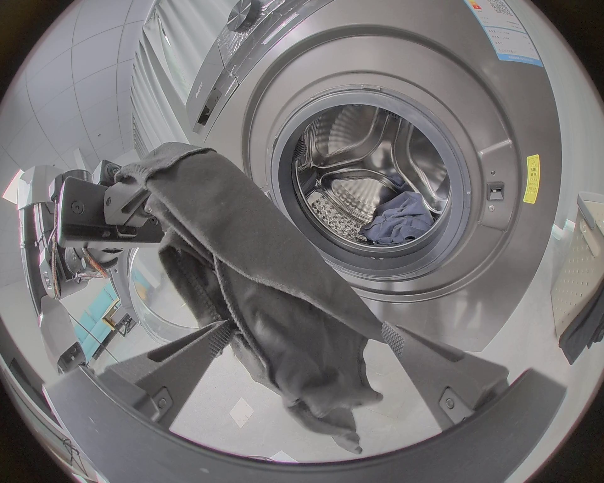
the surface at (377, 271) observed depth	30.7 cm
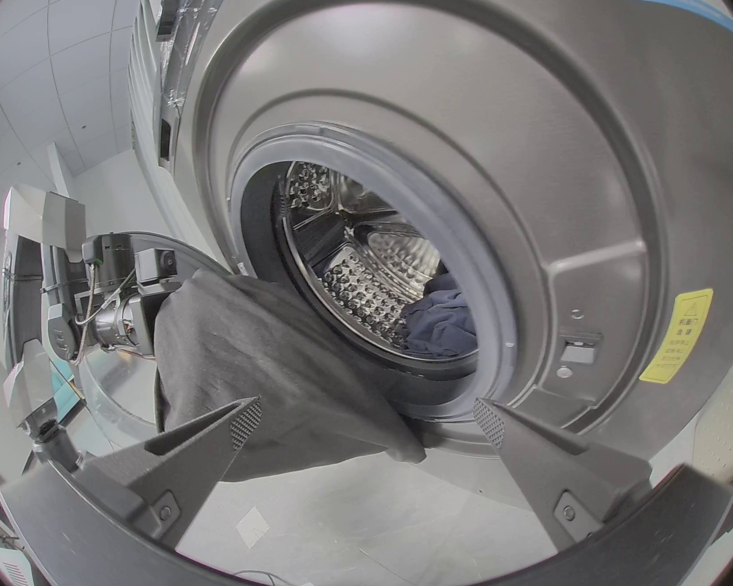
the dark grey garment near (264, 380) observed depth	12.7 cm
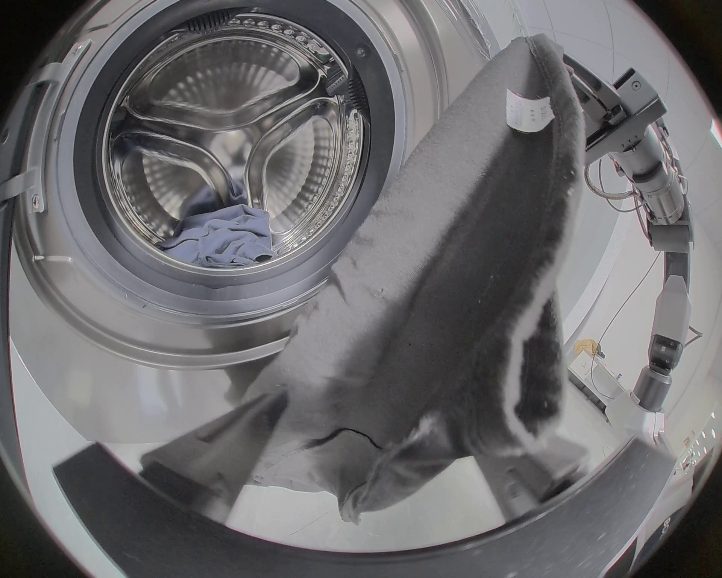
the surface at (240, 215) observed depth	32.8 cm
